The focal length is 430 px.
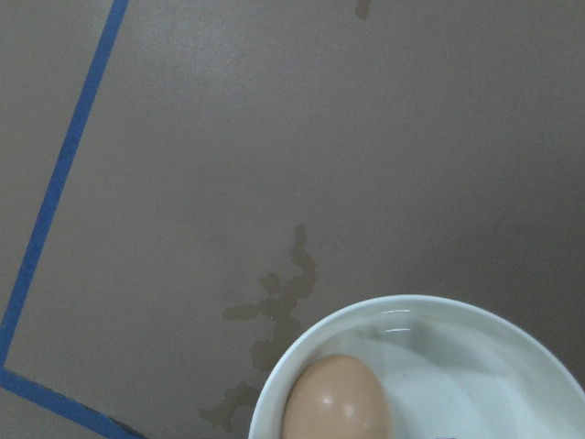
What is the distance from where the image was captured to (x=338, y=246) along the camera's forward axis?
205 mm

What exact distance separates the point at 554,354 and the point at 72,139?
266mm

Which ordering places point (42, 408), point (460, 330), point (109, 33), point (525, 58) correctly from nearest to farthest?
point (460, 330) → point (525, 58) → point (42, 408) → point (109, 33)

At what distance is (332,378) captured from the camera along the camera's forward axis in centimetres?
16.6

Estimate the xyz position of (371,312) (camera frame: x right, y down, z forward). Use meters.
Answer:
(0.033, 0.039, 0.180)

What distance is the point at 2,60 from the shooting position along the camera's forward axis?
261 mm

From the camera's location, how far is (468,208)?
195 millimetres

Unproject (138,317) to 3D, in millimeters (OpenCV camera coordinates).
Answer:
(-80, 51, 220)

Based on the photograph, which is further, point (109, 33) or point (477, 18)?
point (109, 33)

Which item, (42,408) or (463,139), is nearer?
(463,139)

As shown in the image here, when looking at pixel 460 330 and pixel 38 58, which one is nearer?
pixel 460 330

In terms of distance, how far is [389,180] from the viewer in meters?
0.20

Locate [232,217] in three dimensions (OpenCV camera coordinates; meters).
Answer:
(-0.031, -0.001, 0.217)

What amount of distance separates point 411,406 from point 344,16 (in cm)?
19.1

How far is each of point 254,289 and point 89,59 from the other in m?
0.17

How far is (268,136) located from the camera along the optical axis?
8.64 inches

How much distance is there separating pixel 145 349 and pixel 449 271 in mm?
154

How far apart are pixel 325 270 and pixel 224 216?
5.9 cm

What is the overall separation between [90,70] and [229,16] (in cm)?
8.7

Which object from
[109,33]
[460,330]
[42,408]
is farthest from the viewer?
[109,33]

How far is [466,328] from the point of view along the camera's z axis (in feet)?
0.57

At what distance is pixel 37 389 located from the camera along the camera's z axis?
0.742 feet

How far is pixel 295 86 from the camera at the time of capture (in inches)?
8.67
